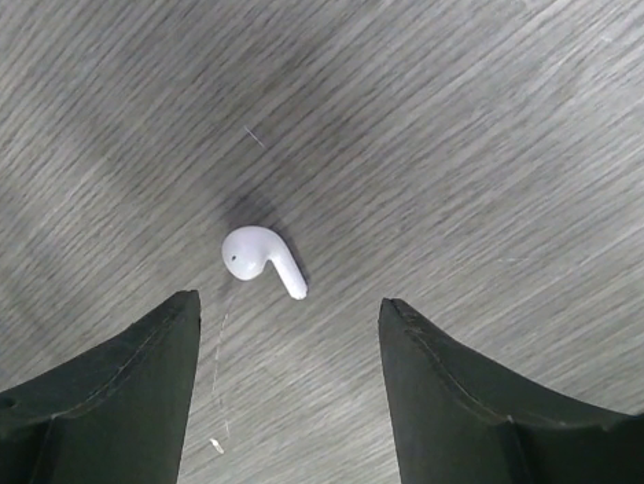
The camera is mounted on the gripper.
By my estimate, the spot at (117,18) is 140 millimeters from the camera.
In camera coordinates, the spot at (396,215) has a depth of 163 millimeters.
The distance between the lens and the spot at (308,215) is 164 millimeters.
In the comparison between the spot at (265,310) and the spot at (515,112), the closer to the camera is the spot at (515,112).
The picture puts the spot at (563,39) at a depth of 139 millimeters.
The distance from the camera to the spot at (63,140) is 156 millimeters.
